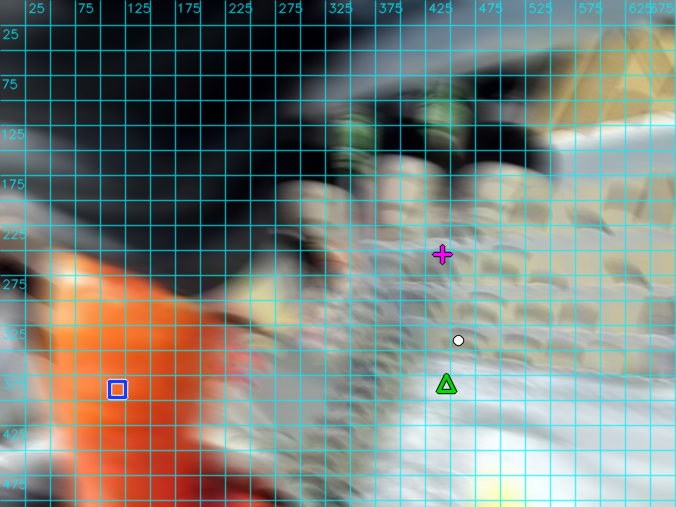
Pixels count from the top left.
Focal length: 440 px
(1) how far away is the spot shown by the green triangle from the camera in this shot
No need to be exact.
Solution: 40 centimeters
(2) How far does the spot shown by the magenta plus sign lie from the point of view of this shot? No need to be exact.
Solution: 34 centimeters
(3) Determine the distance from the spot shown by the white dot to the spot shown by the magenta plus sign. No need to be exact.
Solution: 10 centimeters
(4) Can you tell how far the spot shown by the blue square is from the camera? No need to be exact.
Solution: 12 centimeters
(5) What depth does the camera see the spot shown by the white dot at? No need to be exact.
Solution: 39 centimeters
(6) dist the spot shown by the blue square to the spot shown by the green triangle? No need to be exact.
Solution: 33 centimeters
